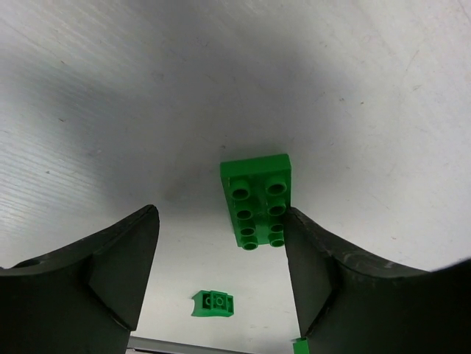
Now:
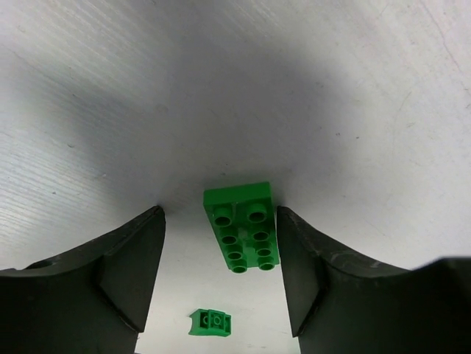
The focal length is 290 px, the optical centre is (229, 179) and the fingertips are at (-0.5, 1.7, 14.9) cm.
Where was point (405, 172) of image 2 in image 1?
[410, 140]
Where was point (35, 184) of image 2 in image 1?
[28, 163]
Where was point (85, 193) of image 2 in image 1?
[80, 172]
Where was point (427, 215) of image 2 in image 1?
[430, 186]
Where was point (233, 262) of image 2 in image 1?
[244, 239]
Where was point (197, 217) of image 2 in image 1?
[206, 195]
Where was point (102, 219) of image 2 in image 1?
[100, 199]
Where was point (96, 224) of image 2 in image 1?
[94, 205]
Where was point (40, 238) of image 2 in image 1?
[37, 221]
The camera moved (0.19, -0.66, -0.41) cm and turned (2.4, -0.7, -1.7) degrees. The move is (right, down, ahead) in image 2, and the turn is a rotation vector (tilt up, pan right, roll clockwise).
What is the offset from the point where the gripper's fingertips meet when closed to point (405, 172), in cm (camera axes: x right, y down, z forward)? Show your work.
Match in image 1: (410, 140)
Lens distortion: small
Without the rotation = (410, 140) rotated by (-2.4, 0.7, 1.7) degrees = (415, 157)
Parallax in y = 157 - 172 = -15 px
Pixels from centre = 157 - 179 = -22 px
Depth = (focal length * move down - pixels from centre * move ahead) / parallax = (290 * (-0.66) - (-22) * (-0.41)) / (-15) = (-191.4 - 9.02) / (-15) = -200.42 / (-15) = 13.4 cm
Right of the camera = (x - centre x) * depth / focal length = (405 - 229) * 13.4 / 290 = 8.1 cm
Down from the camera = (y - centre y) * depth / focal length = (172 - 179) * 13.4 / 290 = -0.3 cm
Offset = (right, down, depth) - fingertips = (8.1, -0.3, 13.4) - (-0.5, 1.7, 14.9) = (8.6, -2.0, -1.5) cm
Would closing now pinch that exact spot? no
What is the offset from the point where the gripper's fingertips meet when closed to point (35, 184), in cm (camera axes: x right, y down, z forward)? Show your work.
Match in image 1: (28, 163)
Lens distortion: small
Without the rotation = (28, 163) rotated by (-2.4, 0.7, 1.7) degrees = (34, 169)
Parallax in y = 169 - 184 = -15 px
Pixels from centre = 169 - 179 = -10 px
Depth = (focal length * move down - pixels from centre * move ahead) / parallax = (290 * (-0.66) - (-10) * (-0.41)) / (-15) = (-191.4 - 4.1) / (-15) = -195.5 / (-15) = 13.0 cm
Right of the camera = (x - centre x) * depth / focal length = (35 - 229) * 13.0 / 290 = -8.7 cm
Down from the camera = (y - centre y) * depth / focal length = (184 - 179) * 13.0 / 290 = 0.2 cm
Offset = (right, down, depth) - fingertips = (-8.7, 0.2, 13.0) - (-0.5, 1.7, 14.9) = (-8.2, -1.5, -1.9) cm
Would closing now pinch that exact spot? no
